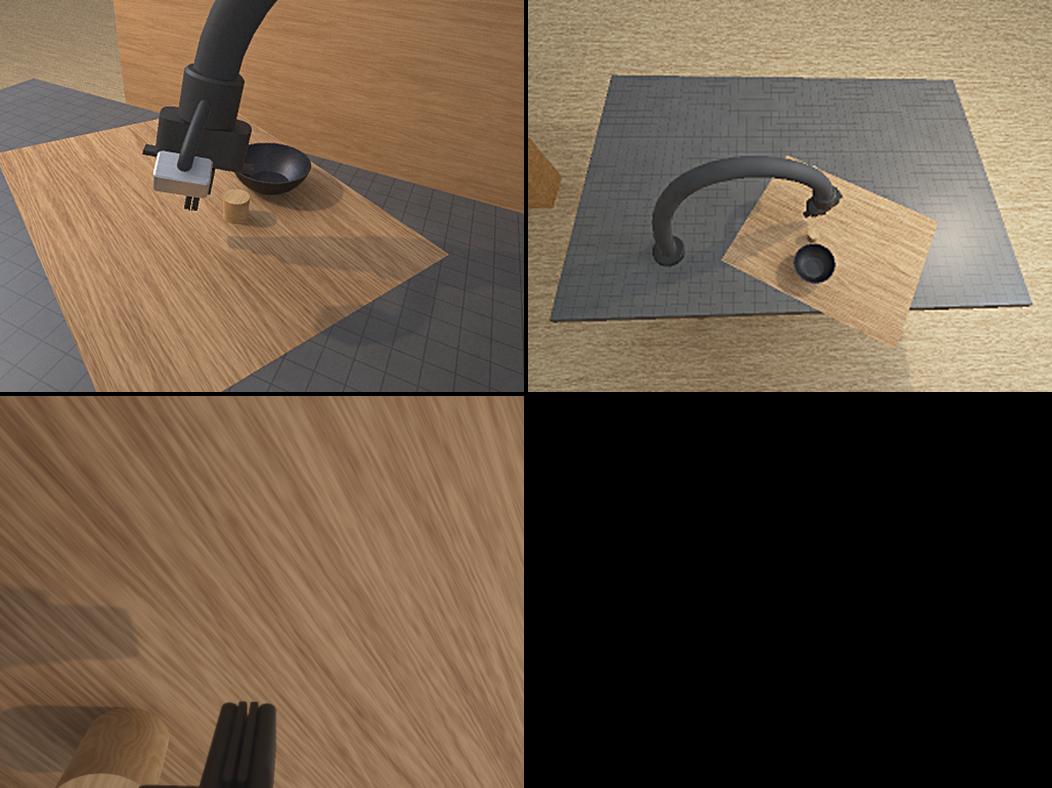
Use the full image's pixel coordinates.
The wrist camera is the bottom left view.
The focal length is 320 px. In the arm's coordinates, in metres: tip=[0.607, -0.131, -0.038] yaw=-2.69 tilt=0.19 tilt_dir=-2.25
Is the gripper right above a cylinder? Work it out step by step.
Cylinder: at (119, 751)
Going straight down, the gripper lands at: (246, 647)
Gap right in the image: about -0.049 m
Gap up in the image: about -0.027 m
Image right, in the arm's axes = (cos(yaw), sin(yaw)) = (cos(-2.69), sin(-2.69)) = (-0.900, -0.436)
Image up, in the arm's axes = (-sin(yaw), cos(yaw)) = (0.436, -0.900)
Move = gap right * image right + gap up * image up = -0.049 * (-0.900, -0.436) + (-0.027) * (0.436, -0.900) = (0.032, 0.046) m
New position = tip + move = (0.607, -0.131) + (0.032, 0.046) = (0.639, -0.085) m
Length of the move = sqrt(0.032^2 + 0.046^2) = 0.056 m
Lined up (within 0.02 m)? 0.056 >= 0.02, so no
